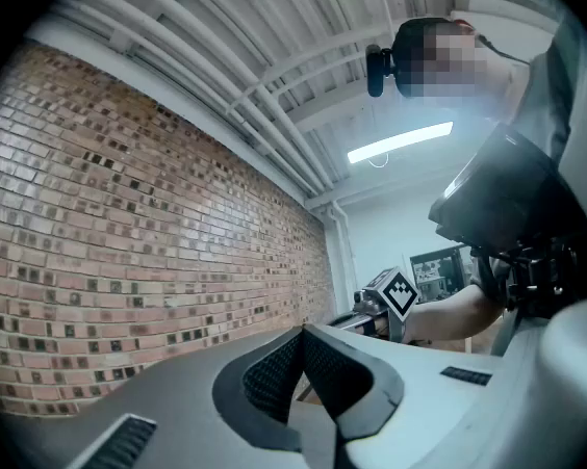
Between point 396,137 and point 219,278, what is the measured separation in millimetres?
2124

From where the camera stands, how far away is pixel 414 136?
1249 millimetres

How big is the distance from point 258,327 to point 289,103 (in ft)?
7.02

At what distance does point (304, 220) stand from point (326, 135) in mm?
1254

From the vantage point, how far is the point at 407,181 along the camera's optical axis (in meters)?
2.25

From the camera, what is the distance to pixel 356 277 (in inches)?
108.41

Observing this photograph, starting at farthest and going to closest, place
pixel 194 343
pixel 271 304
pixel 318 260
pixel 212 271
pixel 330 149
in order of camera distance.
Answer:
pixel 318 260 → pixel 330 149 → pixel 271 304 → pixel 212 271 → pixel 194 343

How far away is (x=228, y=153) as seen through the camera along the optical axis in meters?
1.29

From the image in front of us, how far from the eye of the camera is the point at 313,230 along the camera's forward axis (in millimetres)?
2715

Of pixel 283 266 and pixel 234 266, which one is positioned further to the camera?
pixel 283 266

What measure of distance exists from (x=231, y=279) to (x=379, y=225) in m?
2.76

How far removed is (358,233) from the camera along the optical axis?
2947mm

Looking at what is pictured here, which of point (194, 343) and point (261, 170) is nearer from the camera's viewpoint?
point (194, 343)

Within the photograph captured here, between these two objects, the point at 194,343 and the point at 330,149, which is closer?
the point at 194,343

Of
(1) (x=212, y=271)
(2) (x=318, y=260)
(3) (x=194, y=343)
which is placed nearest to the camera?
(3) (x=194, y=343)

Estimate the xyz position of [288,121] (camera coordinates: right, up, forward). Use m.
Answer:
(-0.060, 1.098, 1.348)

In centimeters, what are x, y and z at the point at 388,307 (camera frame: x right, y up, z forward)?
(14.5, -11.2, 20.2)

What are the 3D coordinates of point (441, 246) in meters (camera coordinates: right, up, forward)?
(2.707, -0.202, 2.176)

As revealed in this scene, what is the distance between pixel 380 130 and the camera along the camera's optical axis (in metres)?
1.70

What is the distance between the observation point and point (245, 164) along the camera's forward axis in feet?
4.84

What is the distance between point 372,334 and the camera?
20.1cm

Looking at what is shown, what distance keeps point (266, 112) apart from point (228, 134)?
444 mm

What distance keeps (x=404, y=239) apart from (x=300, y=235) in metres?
1.99
